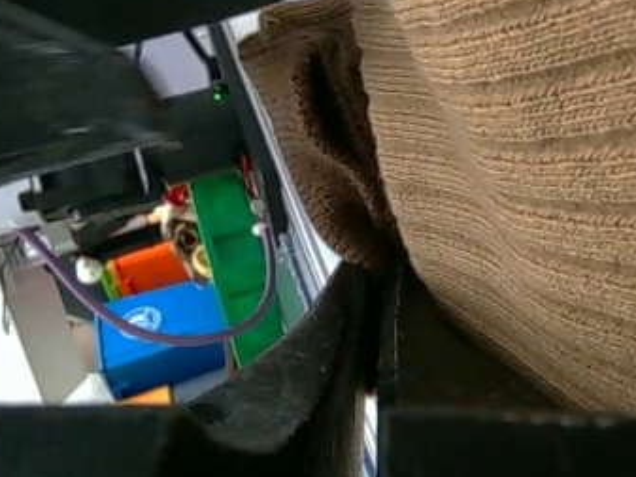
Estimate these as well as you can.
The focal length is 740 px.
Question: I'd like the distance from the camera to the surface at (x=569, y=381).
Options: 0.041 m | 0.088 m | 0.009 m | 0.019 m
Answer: 0.088 m

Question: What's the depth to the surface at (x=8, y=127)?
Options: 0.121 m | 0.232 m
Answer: 0.121 m

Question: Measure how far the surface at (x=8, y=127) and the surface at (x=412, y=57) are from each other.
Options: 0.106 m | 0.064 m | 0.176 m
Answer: 0.064 m

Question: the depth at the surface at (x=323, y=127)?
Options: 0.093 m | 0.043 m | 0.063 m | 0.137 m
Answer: 0.137 m

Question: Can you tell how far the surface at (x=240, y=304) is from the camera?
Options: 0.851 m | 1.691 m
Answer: 0.851 m

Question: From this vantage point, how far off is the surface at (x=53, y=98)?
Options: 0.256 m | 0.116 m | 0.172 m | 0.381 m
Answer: 0.116 m

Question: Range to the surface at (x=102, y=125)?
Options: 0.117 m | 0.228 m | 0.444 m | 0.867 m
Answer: 0.117 m

